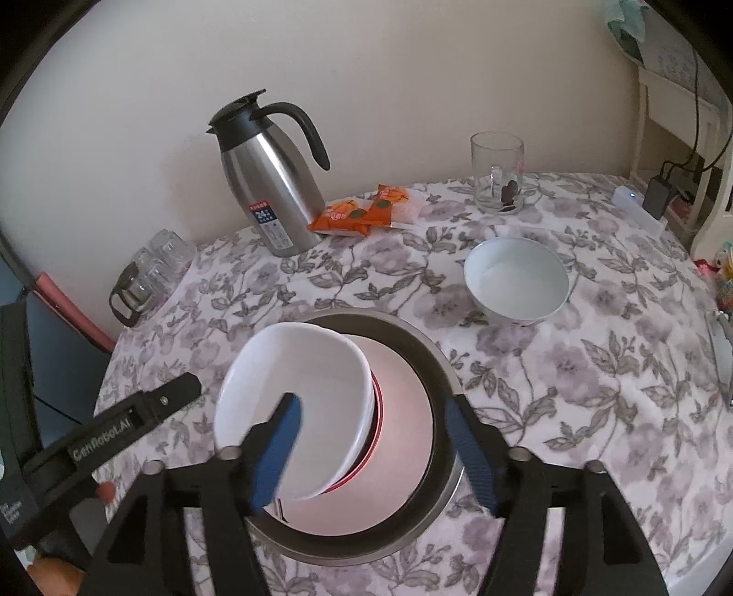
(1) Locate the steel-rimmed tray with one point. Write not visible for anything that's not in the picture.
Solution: (440, 362)
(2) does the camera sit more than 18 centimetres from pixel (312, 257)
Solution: yes
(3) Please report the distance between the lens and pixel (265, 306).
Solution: around 40.8 centimetres
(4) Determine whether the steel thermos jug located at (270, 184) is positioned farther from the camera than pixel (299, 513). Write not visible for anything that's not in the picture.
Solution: yes
